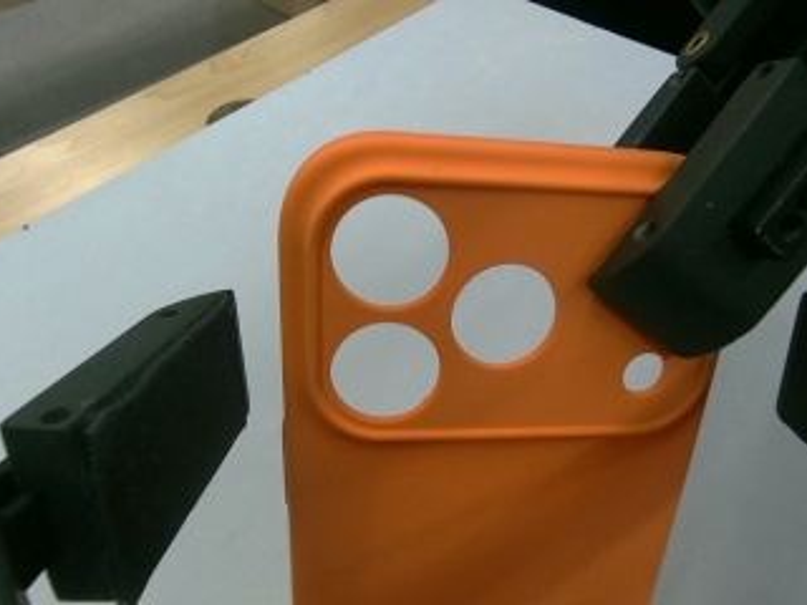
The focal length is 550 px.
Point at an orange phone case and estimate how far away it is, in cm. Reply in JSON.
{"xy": [493, 497], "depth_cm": 10.0}
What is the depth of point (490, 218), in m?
0.077
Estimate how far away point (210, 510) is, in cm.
20.5
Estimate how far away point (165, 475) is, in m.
0.070
